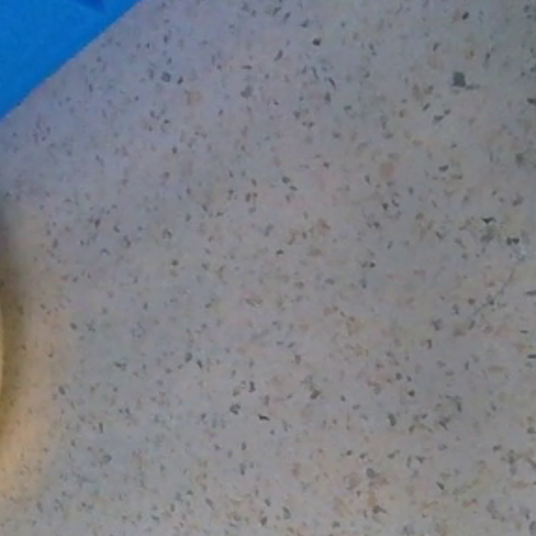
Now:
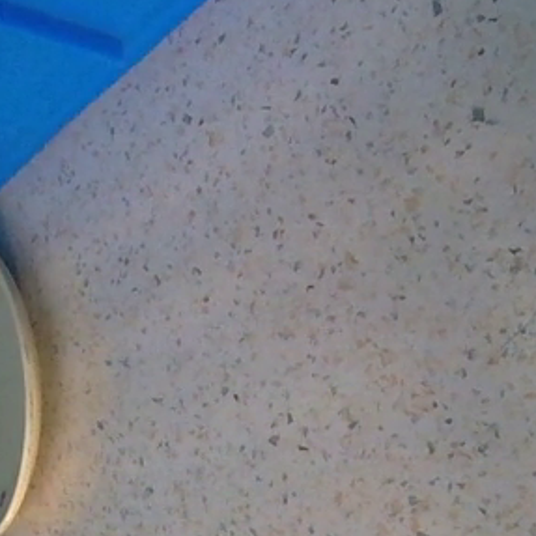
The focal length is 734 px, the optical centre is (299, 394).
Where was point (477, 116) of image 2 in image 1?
[457, 81]
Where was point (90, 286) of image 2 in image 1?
[59, 247]
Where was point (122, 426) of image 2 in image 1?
[83, 391]
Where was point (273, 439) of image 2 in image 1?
[234, 408]
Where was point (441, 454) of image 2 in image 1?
[402, 427]
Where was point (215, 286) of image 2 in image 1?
[185, 249]
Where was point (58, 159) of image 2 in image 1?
[35, 115]
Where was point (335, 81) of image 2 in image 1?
[317, 41]
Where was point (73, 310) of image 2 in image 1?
[41, 271]
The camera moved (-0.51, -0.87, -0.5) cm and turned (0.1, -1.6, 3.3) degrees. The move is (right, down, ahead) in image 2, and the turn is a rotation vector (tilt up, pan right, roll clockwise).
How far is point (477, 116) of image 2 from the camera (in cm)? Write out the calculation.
Match in image 1: (457, 81)
Lens distortion: small
With the camera's turn undone = (457, 81) rotated by (-0.1, 1.6, -3.3) degrees = (460, 71)
Disparity in y = 71 - 116 = -45 px
Pixels from centre = 71 - 394 = -323 px
Depth = (focal length * move down - pixels from centre * move ahead) / disparity = (734 * (-0.87) - (-323) * (-0.5)) / (-45) = (-638.58 - 161.5) / (-45) = -800.08 / (-45) = 17.8 cm
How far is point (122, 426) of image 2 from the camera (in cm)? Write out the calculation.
Match in image 1: (83, 391)
Lens distortion: small
With the camera's turn undone = (83, 391) rotated by (-0.1, 1.6, -3.3) degrees = (105, 404)
Disparity in y = 404 - 426 = -22 px
Pixels from centre = 404 - 394 = 10 px
Depth = (focal length * move down - pixels from centre * move ahead) / disparity = (734 * (-0.87) - 10 * (-0.5)) / (-22) = (-638.58 - (-5)) / (-22) = -633.58 / (-22) = 28.8 cm
